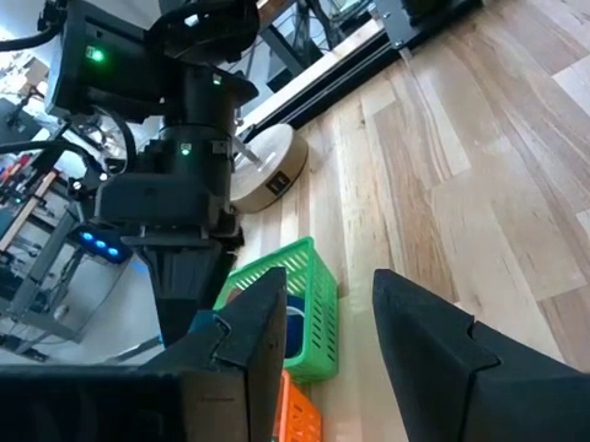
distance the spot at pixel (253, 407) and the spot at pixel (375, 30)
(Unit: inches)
26.2 in.

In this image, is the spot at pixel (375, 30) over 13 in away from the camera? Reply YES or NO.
YES.

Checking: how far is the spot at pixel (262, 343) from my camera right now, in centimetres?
6.6 cm.

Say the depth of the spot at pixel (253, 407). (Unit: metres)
0.060 m.

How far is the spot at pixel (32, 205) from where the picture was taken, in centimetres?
325.4 cm.

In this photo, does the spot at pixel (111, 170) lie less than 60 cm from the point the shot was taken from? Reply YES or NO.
YES.

